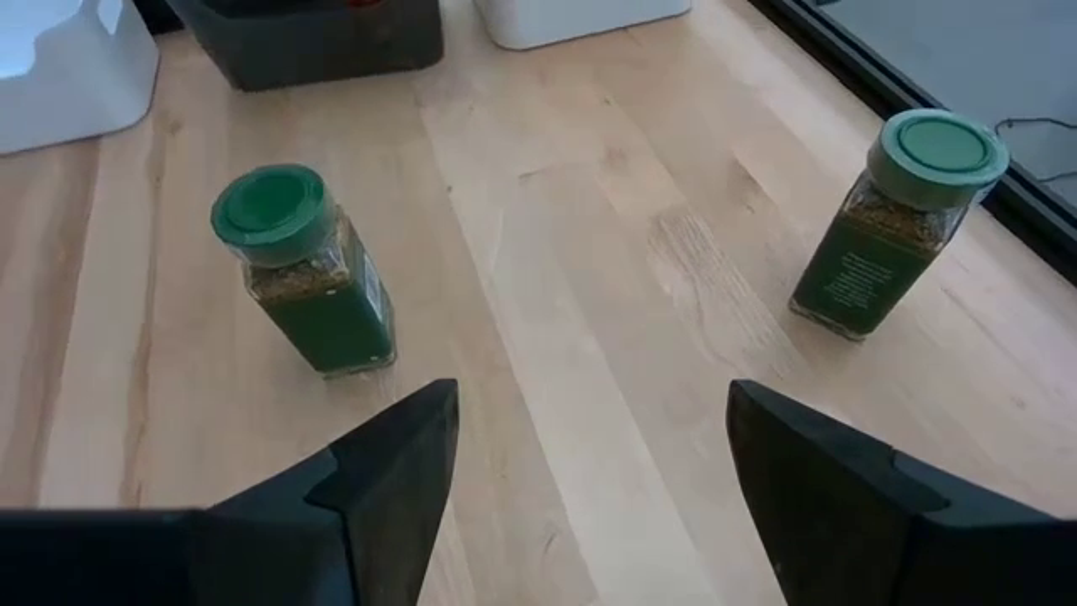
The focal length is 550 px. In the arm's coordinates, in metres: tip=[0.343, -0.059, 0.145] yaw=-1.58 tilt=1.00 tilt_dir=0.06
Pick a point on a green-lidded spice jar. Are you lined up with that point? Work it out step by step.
Green-lidded spice jar: pixel (936, 157)
Where the gripper would land if it went straight down: (603, 560)
Gap right in the image: about 0.134 m
Gap up in the image: about 0.115 m
Image right, in the arm's axes = (cos(yaw), sin(yaw)) = (cos(-1.58), sin(-1.58)) = (-0.009, -1.000)
Image up, in the arm's axes = (-sin(yaw), cos(yaw)) = (1.000, -0.009)
Move = gap right * image right + gap up * image up = 0.134 * (-0.009, -1.000) + 0.115 * (1.000, -0.009) = (0.114, -0.135) m
Target = tip + move = (0.343, -0.059) + (0.114, -0.135) = (0.457, -0.194) m
Distance to move = sqrt(0.114^2 + (-0.135)^2) = 0.177 m
Lined up (within 0.02 m)? 0.177 >= 0.02, so no
